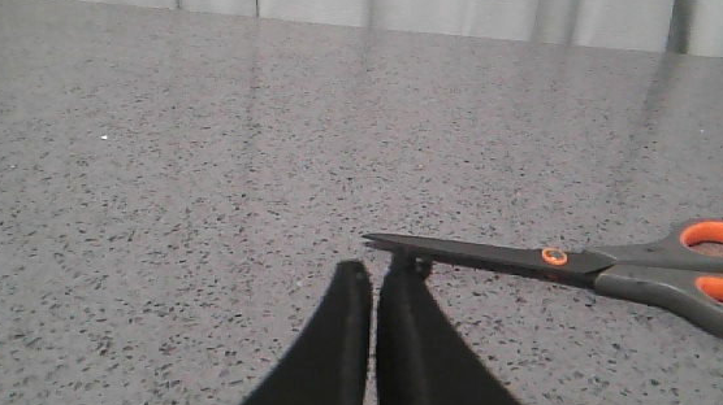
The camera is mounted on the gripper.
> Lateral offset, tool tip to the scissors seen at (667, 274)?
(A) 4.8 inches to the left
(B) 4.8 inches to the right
(B)
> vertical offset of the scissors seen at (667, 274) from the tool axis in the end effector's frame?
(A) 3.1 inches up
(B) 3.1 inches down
(B)
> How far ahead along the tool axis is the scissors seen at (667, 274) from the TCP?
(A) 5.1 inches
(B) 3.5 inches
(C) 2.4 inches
(A)
